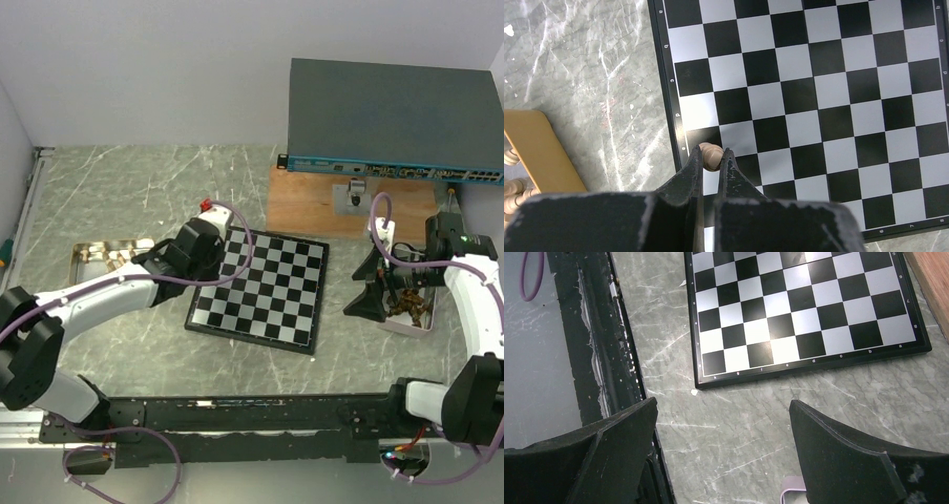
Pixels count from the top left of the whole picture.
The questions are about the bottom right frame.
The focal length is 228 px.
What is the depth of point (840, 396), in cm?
27.8
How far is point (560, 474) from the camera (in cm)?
6.7
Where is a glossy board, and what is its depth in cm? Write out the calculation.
Pixel: (819, 310)
Endpoints: (691, 320), (915, 301)
Size in pixels = sqrt((915 - 691)^2 + (320 - 301)^2) = 225 px
True size ≈ 27.7 cm
Depth = focal length * true size / size in pixels = 228 * 27.7 / 225 = 28.1 cm
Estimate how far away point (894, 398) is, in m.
0.262
